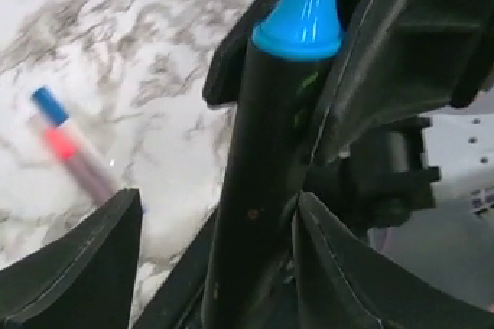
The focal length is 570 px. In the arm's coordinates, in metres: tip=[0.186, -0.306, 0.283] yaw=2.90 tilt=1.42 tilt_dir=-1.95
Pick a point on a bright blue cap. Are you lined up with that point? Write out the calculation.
Bright blue cap: at (302, 31)
Going straight down, the gripper lands at: (216, 202)
Gap right in the image ≈ -0.022 m, ignoring height (the point only appears right of the landing spot because of the viewpoint)
Gap up in the image ≈ 0.013 m
Image right, in the arm's axes = (cos(yaw), sin(yaw)) = (cos(2.90), sin(2.90)) = (-0.971, 0.239)
Image up, in the arm's axes = (-sin(yaw), cos(yaw)) = (-0.239, -0.971)
Move = gap right * image right + gap up * image up = -0.022 * (-0.971, 0.239) + 0.013 * (-0.239, -0.971) = (0.018, -0.018) m
New position = tip + move = (0.186, -0.306) + (0.018, -0.018) = (0.204, -0.324) m
Distance to move = sqrt(0.018^2 + (-0.018)^2) = 0.025 m
Lined up (within 0.02 m)? 0.025 >= 0.02, so no
